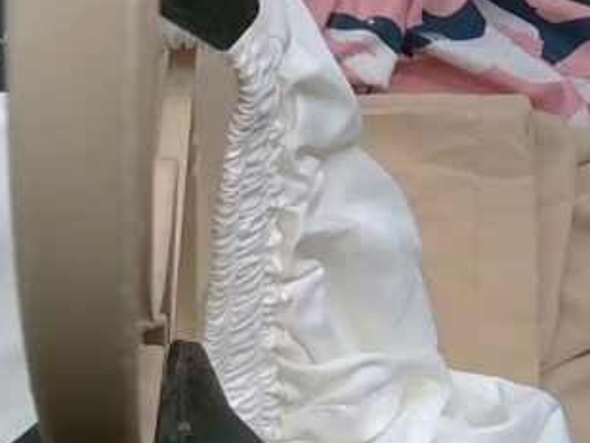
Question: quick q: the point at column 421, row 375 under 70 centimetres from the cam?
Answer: yes

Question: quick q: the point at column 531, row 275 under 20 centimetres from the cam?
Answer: no

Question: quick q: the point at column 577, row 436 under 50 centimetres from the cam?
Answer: yes

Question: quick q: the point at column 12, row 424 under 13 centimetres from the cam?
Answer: no

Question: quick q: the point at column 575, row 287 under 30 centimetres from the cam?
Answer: no

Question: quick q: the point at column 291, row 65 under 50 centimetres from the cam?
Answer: yes

